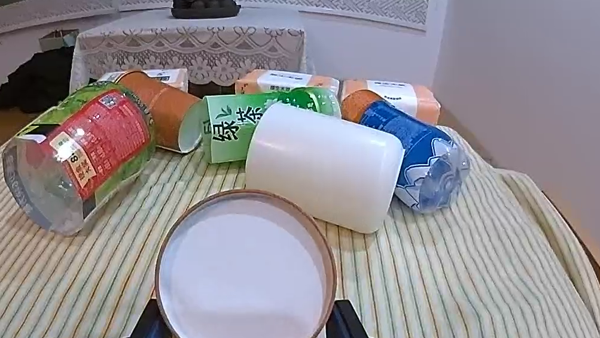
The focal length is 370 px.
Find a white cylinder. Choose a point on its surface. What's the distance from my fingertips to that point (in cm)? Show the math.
Where the fingertips would meet: at (250, 312), depth ~ 12.9 cm
White cylinder: at (337, 168), depth ~ 22.5 cm
Ahead = object depth - fingertip depth = 22.5 - 12.9 = 9.6 cm
Right of the fingertips ~ 5.5 cm
Down from the fingertips ~ -6.3 cm
Distance = sqrt(ahead**2 + right**2 + down**2) = sqrt(9.6**2 + 5.5**2 + (-6.3)**2) = 12.7 cm
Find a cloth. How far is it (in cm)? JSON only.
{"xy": [221, 51], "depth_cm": 100.1}
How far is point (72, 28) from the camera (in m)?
1.586
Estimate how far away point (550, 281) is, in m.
0.212
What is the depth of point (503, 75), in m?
1.002
